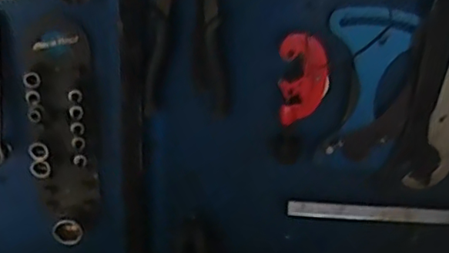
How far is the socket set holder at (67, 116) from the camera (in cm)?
67.9
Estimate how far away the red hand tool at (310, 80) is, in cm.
67.5
